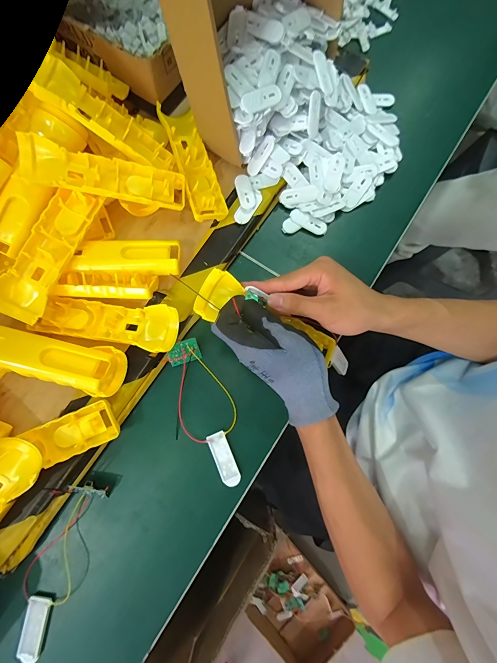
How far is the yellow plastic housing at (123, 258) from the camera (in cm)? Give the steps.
Endpoints: (72, 257), (180, 257)
Real size ≈ 12.3 cm
Apparent size = 180 - 72 = 108 px
Focal length ≈ 310 px
Depth = focal length × real size / apparent size = 310 × 12.3 / 108 = 35.3 cm
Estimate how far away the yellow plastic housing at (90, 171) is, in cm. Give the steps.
Endpoints: (19, 153), (184, 199)
Real size ≈ 18.6 cm
Apparent size = √((184 - 19)² + (199 - 153)²) = 171 px
Depth = focal length × real size / apparent size = 310 × 18.6 / 171 = 33.7 cm
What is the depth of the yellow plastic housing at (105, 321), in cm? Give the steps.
Endpoints: (45, 308), (178, 332)
Real size ≈ 14.8 cm
Apparent size = √((178 - 45)² + (332 - 308)²) = 135 px
Depth = focal length × real size / apparent size = 310 × 14.8 / 135 = 34.0 cm
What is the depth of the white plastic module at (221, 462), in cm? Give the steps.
Endpoints: (214, 433), (234, 487)
Real size ≈ 6.3 cm
Apparent size = √((234 - 214)² + (487 - 433)²) = 58 px
Depth = focal length × real size / apparent size = 310 × 6.3 / 58 = 33.7 cm
